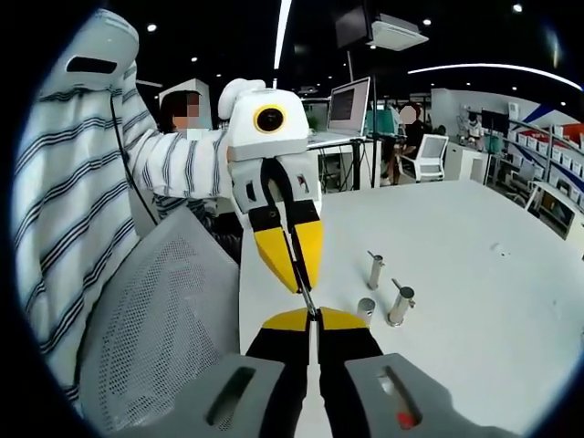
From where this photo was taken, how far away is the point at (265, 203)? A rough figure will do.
Along the camera's viewing axis, the point at (265, 203) is 6 in out.
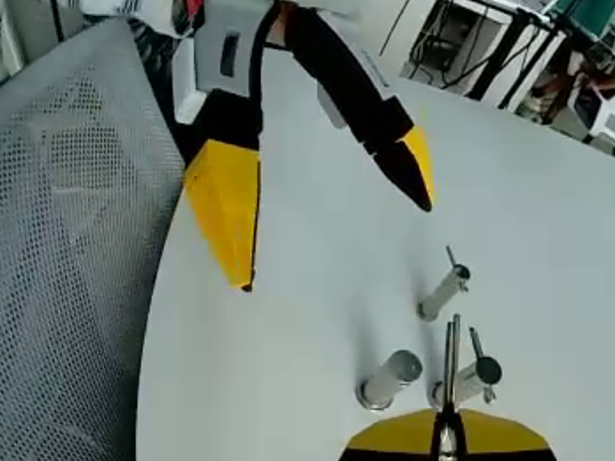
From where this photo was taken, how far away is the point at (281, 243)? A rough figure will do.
Along the camera's viewing axis, the point at (281, 243) is 12 in out.
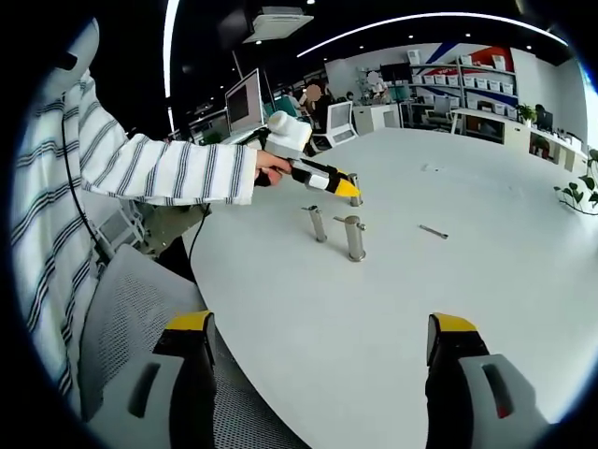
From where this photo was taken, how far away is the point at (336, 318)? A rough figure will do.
Along the camera's viewing axis, the point at (336, 318) is 8 in out.
